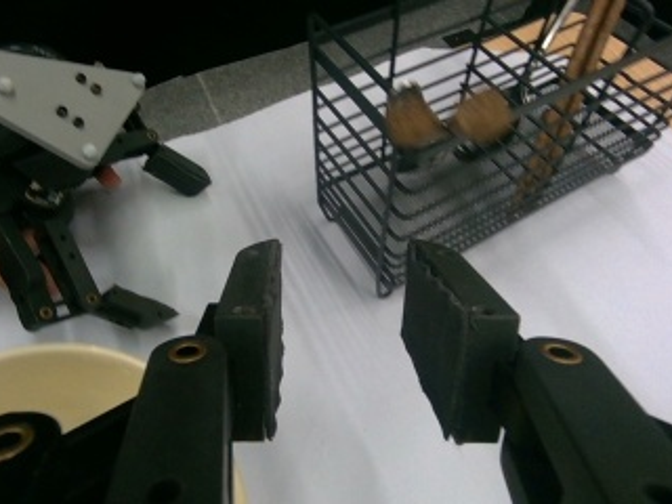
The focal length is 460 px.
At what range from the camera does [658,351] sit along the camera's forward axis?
260 millimetres

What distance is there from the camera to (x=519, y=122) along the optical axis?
0.28 meters

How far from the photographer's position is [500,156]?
0.31 m

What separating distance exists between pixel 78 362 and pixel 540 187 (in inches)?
9.74

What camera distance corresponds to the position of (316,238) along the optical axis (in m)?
0.29

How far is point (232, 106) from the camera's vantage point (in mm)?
1249

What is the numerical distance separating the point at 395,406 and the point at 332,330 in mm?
53

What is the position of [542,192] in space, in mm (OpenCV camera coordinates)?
(118, -34, 270)

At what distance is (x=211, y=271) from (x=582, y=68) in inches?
9.36

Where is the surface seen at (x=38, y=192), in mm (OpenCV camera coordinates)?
(-145, -29, 212)

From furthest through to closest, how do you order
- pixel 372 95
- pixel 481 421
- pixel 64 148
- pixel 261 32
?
pixel 261 32 → pixel 372 95 → pixel 64 148 → pixel 481 421

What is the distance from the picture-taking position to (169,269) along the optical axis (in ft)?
0.92

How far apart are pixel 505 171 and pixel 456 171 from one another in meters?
0.05

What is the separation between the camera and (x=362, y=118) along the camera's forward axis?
0.35 metres

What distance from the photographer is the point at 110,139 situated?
190mm

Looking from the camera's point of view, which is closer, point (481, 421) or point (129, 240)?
point (481, 421)

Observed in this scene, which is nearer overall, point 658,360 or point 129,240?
point 658,360

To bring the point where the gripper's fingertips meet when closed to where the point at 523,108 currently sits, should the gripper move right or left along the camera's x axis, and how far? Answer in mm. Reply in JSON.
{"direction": "right", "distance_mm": 69}

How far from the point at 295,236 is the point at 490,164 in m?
0.15

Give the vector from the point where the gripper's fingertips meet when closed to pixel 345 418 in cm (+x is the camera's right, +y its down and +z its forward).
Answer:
(0.4, 8.0, 12.3)

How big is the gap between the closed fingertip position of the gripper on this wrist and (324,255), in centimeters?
17.5

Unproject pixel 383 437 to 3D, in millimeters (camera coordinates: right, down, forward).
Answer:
(23, 93, 231)

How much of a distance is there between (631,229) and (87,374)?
0.32 metres

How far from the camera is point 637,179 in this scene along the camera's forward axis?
0.32 m

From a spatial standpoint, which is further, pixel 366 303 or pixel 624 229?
pixel 624 229

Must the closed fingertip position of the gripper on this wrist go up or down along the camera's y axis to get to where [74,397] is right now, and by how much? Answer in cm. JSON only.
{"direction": "down", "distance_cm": 4.9}

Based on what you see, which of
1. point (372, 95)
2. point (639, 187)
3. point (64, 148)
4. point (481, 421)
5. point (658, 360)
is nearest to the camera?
point (481, 421)
